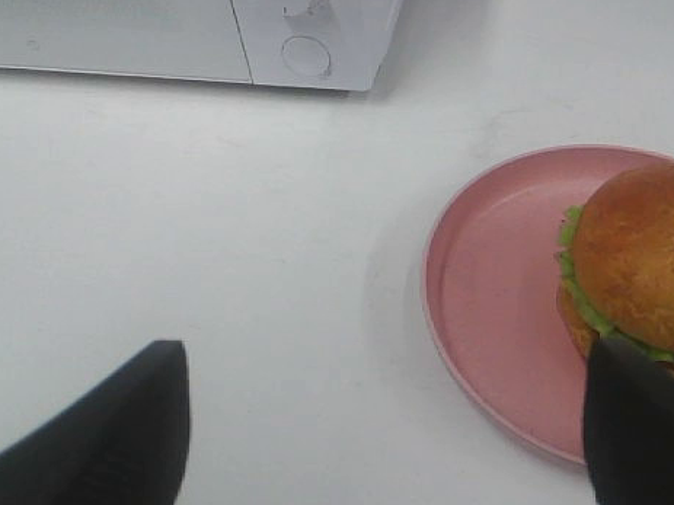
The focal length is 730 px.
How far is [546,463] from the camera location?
36.0 centimetres

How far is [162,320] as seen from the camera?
44.2 cm

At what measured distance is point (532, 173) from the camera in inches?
17.89

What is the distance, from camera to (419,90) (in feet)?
1.791

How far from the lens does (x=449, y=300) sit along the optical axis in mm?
423

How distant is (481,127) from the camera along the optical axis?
0.513 meters

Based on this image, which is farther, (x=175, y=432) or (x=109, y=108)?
(x=109, y=108)

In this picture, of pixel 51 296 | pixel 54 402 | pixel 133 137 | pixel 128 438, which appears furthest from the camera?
pixel 133 137

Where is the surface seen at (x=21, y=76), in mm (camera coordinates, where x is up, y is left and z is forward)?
(146, 259, 613)

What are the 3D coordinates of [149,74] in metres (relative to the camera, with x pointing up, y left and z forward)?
(0.138, 0.145, 0.566)

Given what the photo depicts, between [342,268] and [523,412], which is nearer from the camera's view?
[523,412]

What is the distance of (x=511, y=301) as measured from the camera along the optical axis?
16.40 inches

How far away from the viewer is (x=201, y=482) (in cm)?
37.9

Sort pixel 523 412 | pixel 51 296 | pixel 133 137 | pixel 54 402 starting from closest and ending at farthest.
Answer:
pixel 523 412 < pixel 54 402 < pixel 51 296 < pixel 133 137

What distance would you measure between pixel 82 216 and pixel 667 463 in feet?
1.533

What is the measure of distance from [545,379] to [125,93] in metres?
0.392

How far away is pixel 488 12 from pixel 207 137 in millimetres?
260

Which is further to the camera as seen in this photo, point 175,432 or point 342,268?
point 342,268

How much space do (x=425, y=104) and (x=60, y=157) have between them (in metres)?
0.270

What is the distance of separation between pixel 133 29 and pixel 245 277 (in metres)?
0.215

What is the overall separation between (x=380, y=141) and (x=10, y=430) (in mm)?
287

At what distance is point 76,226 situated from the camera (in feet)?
1.639

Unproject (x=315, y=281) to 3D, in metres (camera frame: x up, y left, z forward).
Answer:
(-0.018, 0.013, 0.446)
